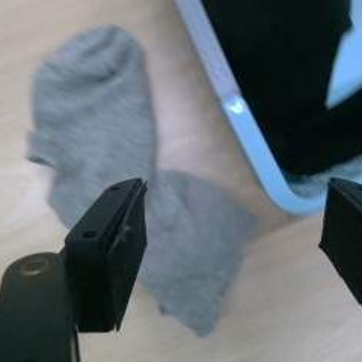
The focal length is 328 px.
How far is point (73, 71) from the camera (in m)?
0.231
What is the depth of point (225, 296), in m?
0.237
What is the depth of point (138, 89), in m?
0.234
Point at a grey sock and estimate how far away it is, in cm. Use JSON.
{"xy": [110, 142], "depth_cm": 23.2}
